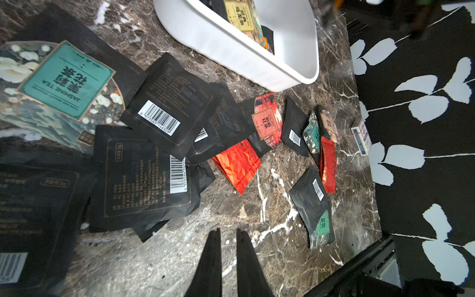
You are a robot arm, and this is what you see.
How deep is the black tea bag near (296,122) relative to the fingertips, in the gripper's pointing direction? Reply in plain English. Depth-wise, along the approach, the black tea bag near (296,122) lies in front of the fingers by 22.7 centimeters.
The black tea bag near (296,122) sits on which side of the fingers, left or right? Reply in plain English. Measured against the claw, the black tea bag near (296,122) lies right.
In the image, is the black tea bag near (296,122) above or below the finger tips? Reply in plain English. The black tea bag near (296,122) appears above the finger tips in the image.
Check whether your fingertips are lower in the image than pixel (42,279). No.
